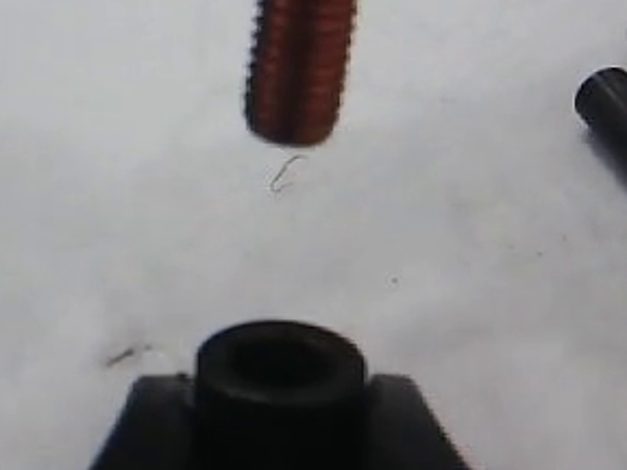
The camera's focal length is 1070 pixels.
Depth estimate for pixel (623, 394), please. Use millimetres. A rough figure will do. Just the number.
253
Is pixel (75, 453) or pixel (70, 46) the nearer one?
pixel (75, 453)
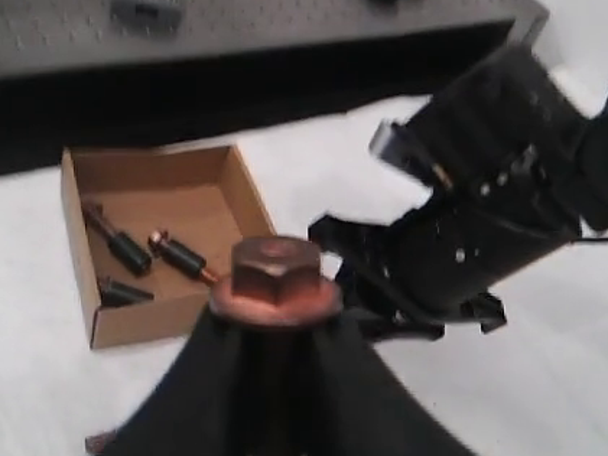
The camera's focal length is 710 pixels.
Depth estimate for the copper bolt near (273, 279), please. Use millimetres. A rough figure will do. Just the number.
99
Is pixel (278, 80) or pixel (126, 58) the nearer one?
pixel (126, 58)
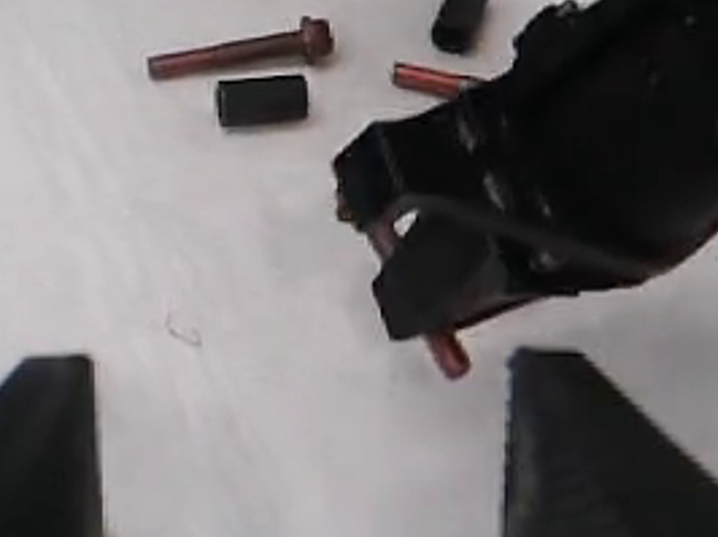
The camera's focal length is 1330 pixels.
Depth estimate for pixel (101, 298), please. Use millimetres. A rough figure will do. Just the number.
449
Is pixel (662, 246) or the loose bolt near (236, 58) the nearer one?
pixel (662, 246)
